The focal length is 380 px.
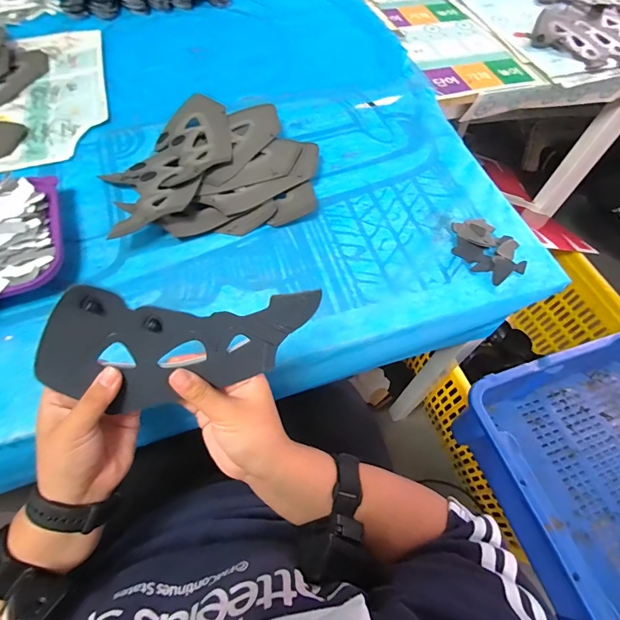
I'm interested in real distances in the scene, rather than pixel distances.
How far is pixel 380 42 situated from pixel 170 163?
0.55 metres

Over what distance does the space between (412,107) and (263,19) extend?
0.46 m

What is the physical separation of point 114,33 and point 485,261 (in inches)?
33.99

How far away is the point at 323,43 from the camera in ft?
2.68

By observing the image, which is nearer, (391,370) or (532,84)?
(532,84)

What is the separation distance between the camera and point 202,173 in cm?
51.3

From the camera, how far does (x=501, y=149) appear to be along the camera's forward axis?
6.072ft

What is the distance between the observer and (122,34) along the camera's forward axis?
78.0 centimetres

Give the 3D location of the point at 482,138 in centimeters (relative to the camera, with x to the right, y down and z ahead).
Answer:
(84.1, -83.5, 184.0)

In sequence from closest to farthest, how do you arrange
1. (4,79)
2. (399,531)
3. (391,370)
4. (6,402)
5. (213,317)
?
1. (213,317)
2. (399,531)
3. (6,402)
4. (4,79)
5. (391,370)

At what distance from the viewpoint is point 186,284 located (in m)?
0.46

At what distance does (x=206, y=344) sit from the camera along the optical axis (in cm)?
28.2

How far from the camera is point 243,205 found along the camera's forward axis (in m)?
0.52

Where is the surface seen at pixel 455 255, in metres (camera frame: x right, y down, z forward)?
(0.196, -0.074, 0.509)

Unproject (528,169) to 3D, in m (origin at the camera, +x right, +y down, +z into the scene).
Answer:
(1.049, -0.673, 1.808)

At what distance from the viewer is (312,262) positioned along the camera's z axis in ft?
1.62

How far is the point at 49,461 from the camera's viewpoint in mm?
277

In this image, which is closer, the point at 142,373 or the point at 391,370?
the point at 142,373

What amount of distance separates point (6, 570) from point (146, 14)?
1.02m

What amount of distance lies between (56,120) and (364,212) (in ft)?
1.73

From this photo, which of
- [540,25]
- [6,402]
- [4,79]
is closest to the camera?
[6,402]

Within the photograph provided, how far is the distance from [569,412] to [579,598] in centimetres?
38.0
